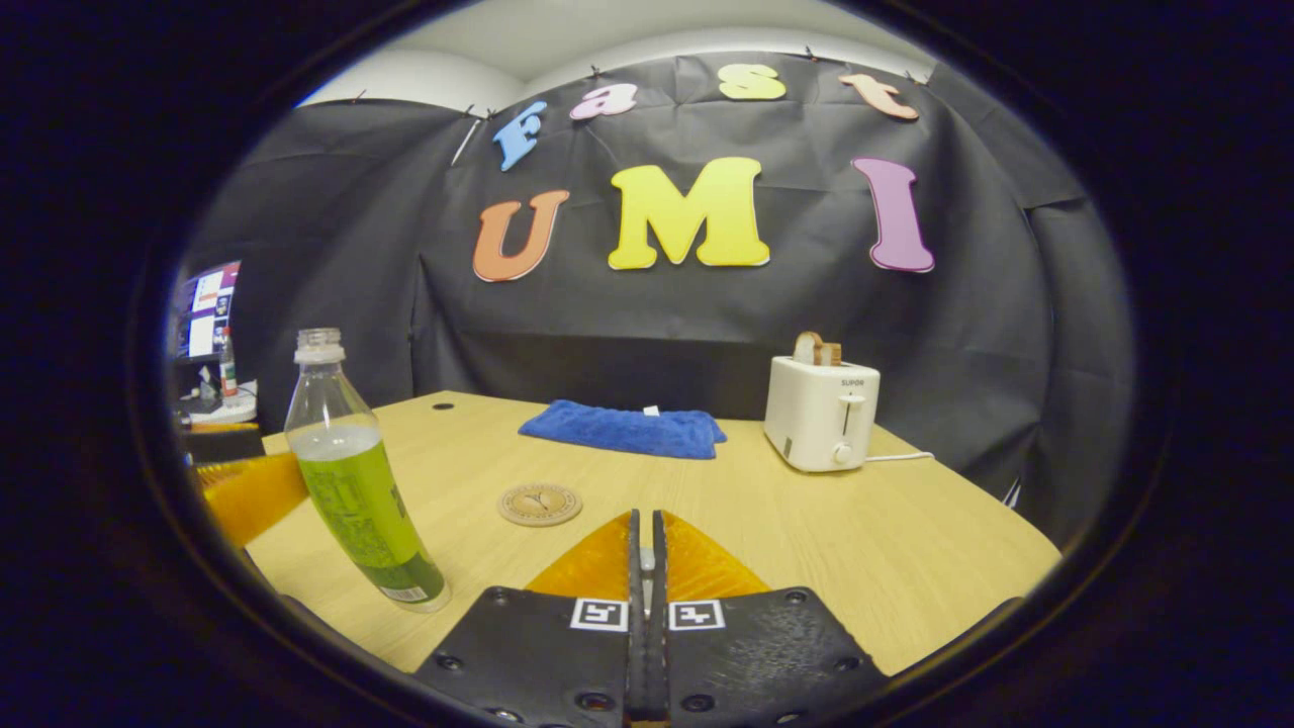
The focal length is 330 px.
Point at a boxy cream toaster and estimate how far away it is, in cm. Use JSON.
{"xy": [820, 416], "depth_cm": 40.5}
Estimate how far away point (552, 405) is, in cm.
68.8
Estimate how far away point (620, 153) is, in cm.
68.6
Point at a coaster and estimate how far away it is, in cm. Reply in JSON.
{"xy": [537, 504], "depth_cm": 32.5}
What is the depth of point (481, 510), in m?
0.302
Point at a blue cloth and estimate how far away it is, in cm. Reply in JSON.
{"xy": [680, 433], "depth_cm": 57.3}
